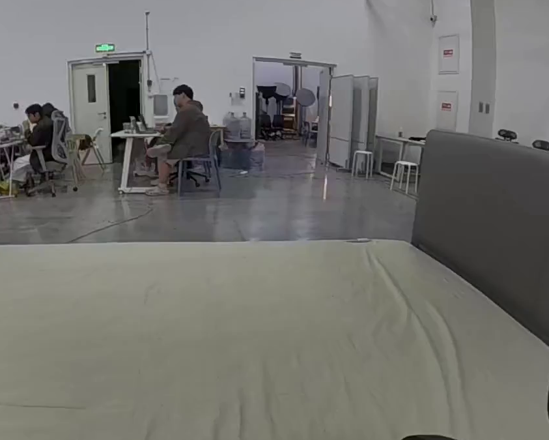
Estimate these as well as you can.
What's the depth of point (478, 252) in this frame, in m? About 1.223 meters.
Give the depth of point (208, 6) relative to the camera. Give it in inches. About 247.9 inches.
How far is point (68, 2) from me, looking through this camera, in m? About 5.488 meters.
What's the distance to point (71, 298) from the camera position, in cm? About 91.8 centimeters.
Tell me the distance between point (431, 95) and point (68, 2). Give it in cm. About 776.7 centimeters.
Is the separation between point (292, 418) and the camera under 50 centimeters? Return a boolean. False
